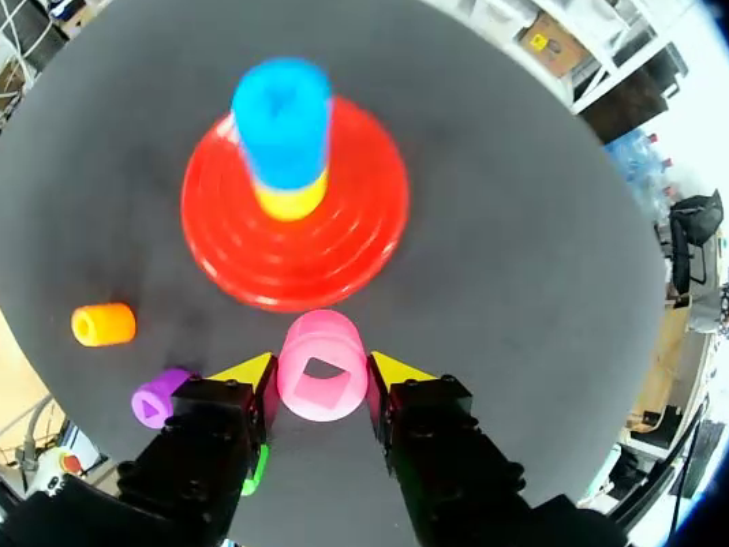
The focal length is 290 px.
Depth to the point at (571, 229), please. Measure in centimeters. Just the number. 26.6
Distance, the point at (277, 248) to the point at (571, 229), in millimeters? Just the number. 309
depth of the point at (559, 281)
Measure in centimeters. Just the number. 25.8
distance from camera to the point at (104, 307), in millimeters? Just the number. 155
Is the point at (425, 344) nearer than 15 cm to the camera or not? no
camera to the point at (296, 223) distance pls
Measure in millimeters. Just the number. 194
